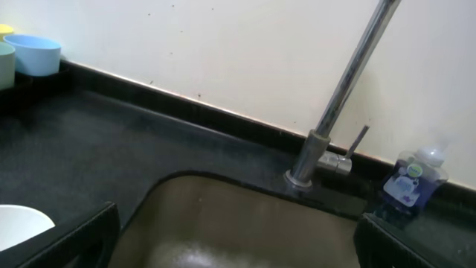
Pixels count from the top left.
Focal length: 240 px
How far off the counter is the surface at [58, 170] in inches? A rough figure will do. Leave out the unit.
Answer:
0
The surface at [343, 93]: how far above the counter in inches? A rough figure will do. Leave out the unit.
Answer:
7
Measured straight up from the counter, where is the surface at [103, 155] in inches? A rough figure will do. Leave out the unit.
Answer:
0
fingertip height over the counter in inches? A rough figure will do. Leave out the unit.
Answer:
6
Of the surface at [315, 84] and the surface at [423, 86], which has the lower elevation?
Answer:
surface at [315, 84]
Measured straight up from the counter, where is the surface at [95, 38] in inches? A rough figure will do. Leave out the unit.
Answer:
4
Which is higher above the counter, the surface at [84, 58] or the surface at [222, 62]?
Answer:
surface at [222, 62]
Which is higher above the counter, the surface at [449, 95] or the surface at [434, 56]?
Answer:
surface at [434, 56]
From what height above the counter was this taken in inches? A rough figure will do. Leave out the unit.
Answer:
9
